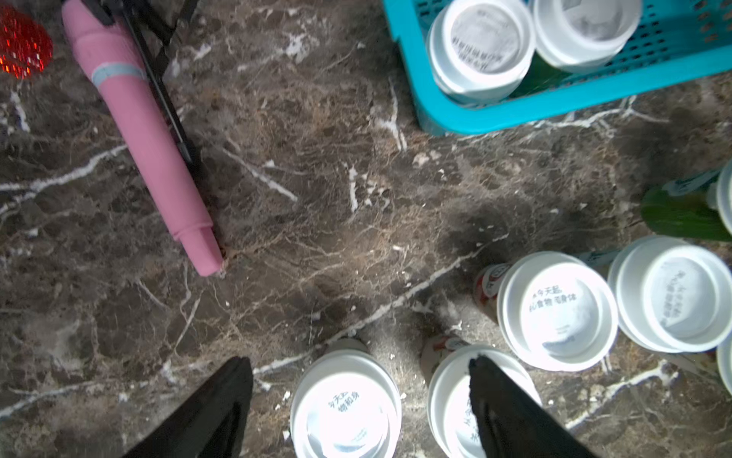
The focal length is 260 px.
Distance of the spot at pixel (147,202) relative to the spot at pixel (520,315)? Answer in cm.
About 31.6 centimeters.

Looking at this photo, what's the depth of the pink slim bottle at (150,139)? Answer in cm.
About 21.1 centimeters.

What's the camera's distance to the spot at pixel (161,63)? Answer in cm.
About 21.8 centimeters.

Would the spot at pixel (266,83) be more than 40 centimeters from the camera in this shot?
Nope.

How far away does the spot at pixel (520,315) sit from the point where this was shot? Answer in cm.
About 16.1 centimeters.

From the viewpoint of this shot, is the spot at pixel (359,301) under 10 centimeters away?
Nope.

